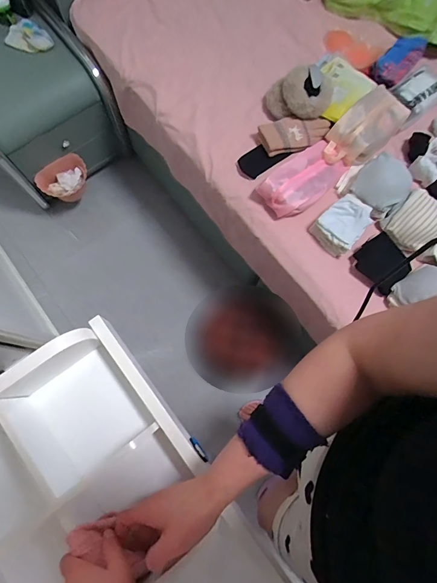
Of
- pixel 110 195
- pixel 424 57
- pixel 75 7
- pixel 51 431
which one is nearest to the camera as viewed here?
pixel 51 431

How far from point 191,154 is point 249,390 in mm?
944

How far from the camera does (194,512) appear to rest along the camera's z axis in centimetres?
37.3

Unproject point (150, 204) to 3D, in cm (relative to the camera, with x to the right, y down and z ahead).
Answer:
(-26.7, -34.1, 140.7)

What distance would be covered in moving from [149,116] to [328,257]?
0.685 m

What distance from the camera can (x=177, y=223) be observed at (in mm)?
1405

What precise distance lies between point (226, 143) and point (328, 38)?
0.456 metres

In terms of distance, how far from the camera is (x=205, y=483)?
0.387 meters

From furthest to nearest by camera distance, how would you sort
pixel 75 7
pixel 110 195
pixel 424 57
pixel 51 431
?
pixel 110 195 → pixel 75 7 → pixel 424 57 → pixel 51 431

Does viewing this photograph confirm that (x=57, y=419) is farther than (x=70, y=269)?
No

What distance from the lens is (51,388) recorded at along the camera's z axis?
0.509m

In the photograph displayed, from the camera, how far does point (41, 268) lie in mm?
1492

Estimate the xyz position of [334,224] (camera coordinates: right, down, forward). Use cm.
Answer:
(28.4, -16.5, 87.4)

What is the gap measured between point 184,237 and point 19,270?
0.689 m

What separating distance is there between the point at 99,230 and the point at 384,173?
106.1cm

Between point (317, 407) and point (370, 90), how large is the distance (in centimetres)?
90.3

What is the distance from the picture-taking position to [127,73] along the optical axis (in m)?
1.074

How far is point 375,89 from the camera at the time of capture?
92.4 cm

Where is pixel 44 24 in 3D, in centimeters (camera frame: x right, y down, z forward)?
(-59.7, -91.8, 123.0)

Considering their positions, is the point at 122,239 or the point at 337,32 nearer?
the point at 337,32

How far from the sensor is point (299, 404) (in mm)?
375

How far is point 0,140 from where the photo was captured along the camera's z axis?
1.293 m
